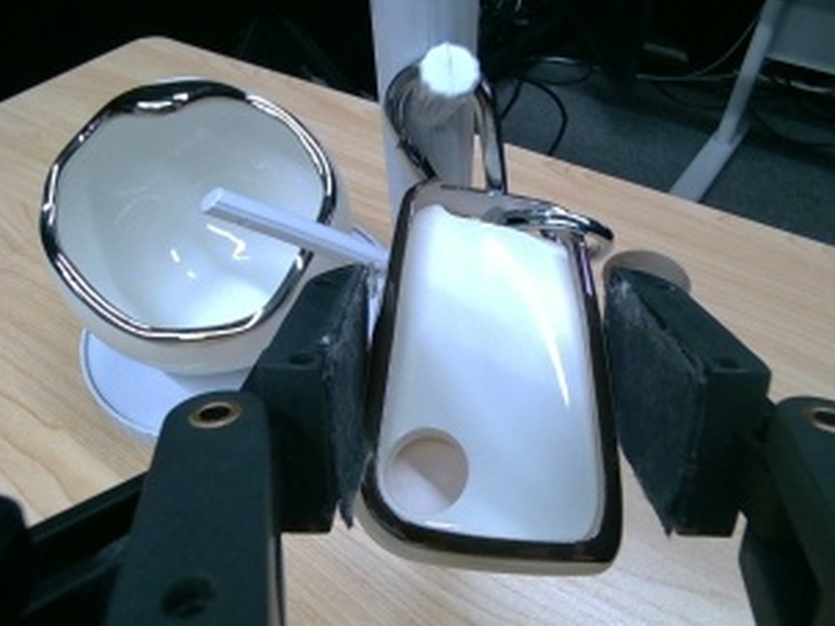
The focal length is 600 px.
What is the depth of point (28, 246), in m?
0.387
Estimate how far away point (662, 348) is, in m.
0.082
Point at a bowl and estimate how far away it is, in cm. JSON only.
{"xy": [180, 285], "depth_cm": 30.5}
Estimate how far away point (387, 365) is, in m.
0.095
